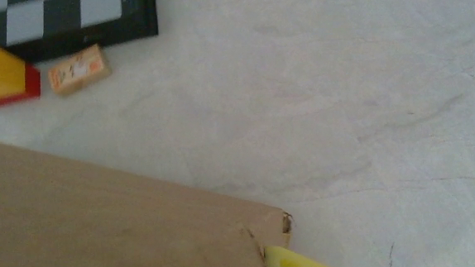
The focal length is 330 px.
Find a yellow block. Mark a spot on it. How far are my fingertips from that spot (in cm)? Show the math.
Where the fingertips would meet: pixel (261, 264), depth: about 9.3 cm
Yellow block: pixel (10, 80), depth: about 30.9 cm
Forward = object depth - fingertip depth = 30.9 - 9.3 = 21.6 cm
Right of the fingertips: about -23.7 cm
Down from the fingertips: about -9.4 cm
Distance = sqrt(forward^2 + right^2 + down^2) = sqrt(21.6^2 + (-23.7)^2 + (-9.4)^2) = 33.4 cm
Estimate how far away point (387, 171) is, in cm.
27.2
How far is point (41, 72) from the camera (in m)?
0.346
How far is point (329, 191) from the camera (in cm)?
27.6
